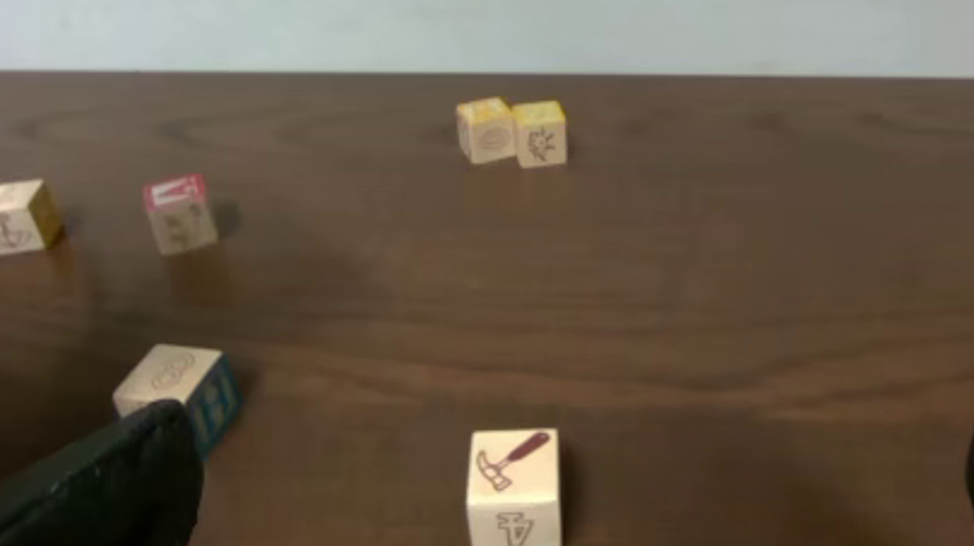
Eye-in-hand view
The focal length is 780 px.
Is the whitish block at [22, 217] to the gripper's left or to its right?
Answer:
Left.
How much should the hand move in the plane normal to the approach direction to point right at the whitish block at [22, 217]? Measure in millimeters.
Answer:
290 millimeters left, 117 millimeters down.
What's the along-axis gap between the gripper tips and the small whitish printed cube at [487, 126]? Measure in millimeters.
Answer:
379 millimeters.
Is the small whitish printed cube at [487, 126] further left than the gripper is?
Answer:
Yes.
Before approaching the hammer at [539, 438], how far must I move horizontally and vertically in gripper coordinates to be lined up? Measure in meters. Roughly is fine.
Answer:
0.01 meters left, 0.12 meters down.
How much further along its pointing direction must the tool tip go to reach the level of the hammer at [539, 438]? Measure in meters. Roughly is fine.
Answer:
0.13 meters.
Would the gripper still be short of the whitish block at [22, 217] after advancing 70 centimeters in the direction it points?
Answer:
No.
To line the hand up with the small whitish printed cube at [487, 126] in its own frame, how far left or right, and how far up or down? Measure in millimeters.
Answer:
52 millimeters left, 99 millimeters down.
